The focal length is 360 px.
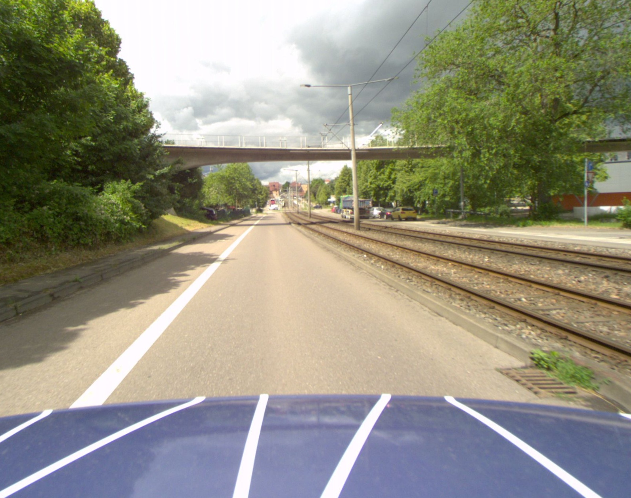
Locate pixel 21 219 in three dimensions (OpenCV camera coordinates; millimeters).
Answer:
(-8173, -767, 8923)

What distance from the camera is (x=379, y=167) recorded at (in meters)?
55.9

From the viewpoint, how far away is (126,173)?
15.7 meters

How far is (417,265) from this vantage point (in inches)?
447

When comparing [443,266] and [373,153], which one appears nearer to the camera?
[443,266]

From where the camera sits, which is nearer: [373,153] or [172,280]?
[172,280]

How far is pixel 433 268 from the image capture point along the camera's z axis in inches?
424

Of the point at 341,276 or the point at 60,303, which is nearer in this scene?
the point at 60,303

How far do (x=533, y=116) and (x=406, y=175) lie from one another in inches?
857

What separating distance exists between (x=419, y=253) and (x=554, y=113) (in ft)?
63.2

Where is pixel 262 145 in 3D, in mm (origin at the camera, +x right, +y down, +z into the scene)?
(-5808, -11039, 37345)

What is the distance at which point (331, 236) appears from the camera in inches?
895

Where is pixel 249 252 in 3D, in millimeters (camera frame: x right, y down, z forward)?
(-2738, 134, 14332)

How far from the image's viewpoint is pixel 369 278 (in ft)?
28.7

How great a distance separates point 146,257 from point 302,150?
24.1m

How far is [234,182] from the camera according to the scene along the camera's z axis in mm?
49979

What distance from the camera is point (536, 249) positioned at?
1292 centimetres

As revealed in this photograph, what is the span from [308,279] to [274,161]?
29560mm

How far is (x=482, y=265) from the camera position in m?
10.7

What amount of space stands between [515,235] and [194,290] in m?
18.5

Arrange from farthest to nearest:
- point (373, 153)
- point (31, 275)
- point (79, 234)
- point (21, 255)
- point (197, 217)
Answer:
1. point (197, 217)
2. point (373, 153)
3. point (79, 234)
4. point (21, 255)
5. point (31, 275)

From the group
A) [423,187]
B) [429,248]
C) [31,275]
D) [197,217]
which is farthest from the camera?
[423,187]

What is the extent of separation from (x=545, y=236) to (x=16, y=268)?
2223 cm
